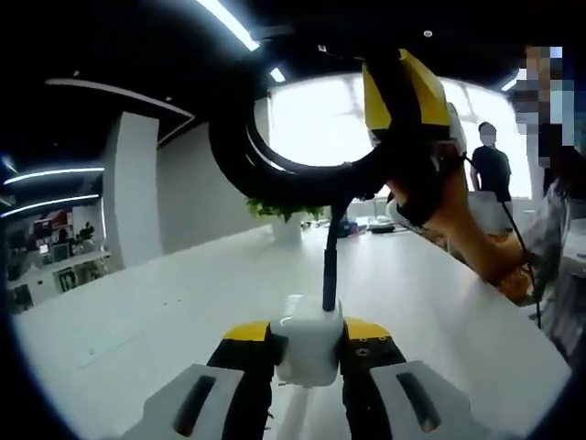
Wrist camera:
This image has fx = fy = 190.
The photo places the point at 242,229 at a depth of 260.1cm.
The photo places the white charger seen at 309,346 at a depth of 8.7cm.
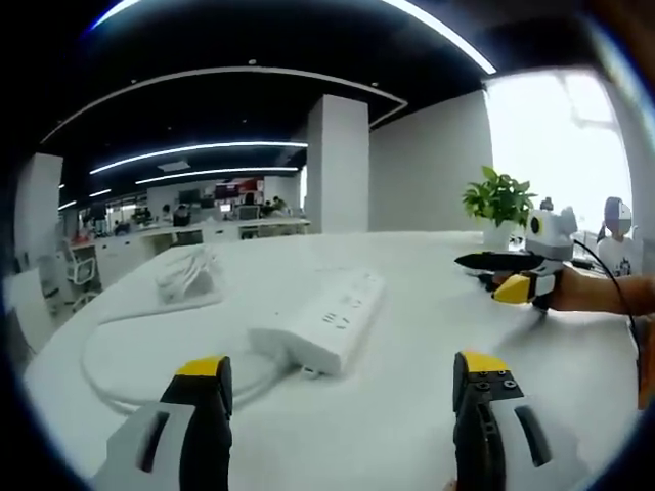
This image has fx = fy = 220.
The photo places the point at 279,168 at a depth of 516.6cm.
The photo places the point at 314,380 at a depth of 14.9cm.
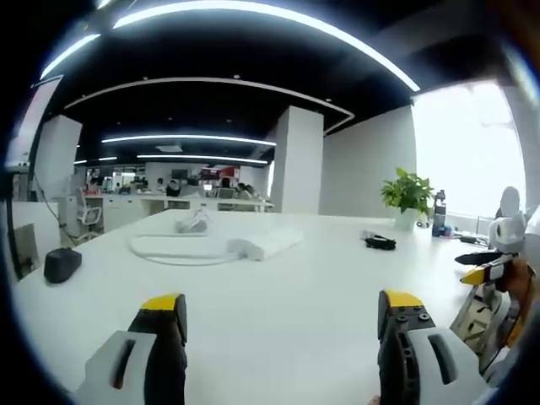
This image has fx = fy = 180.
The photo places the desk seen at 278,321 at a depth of 14.8cm.
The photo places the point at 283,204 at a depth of 327.1cm.
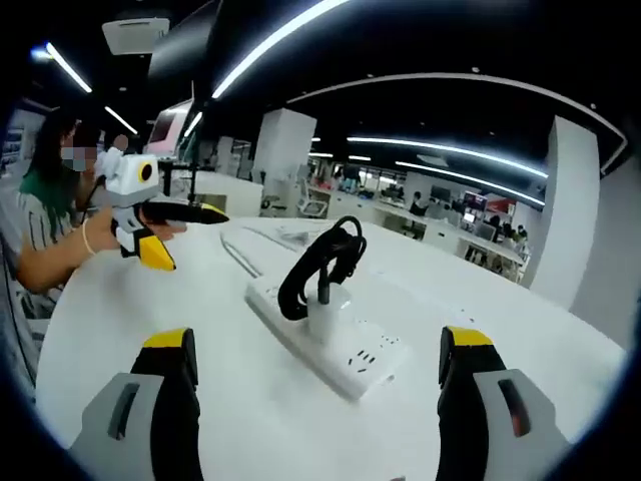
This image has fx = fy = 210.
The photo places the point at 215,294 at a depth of 26.5cm.
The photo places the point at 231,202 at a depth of 202.6cm.
